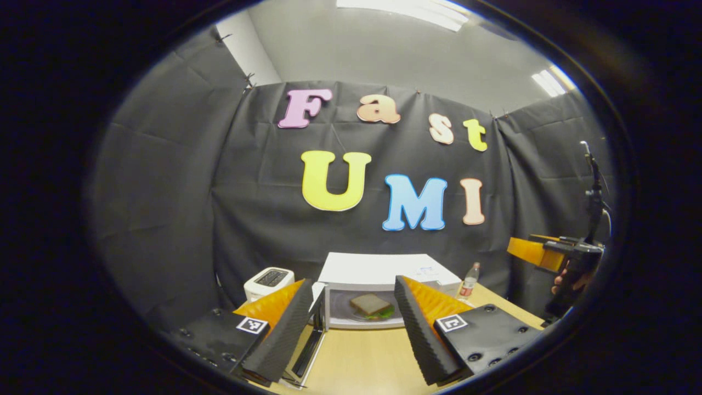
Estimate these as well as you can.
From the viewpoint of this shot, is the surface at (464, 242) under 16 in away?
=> No.
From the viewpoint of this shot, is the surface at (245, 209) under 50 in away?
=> Yes.
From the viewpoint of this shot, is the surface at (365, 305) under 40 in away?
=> Yes.
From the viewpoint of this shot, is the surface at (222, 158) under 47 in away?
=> Yes.
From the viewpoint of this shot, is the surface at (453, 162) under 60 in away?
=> Yes.
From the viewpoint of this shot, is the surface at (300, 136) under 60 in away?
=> Yes.
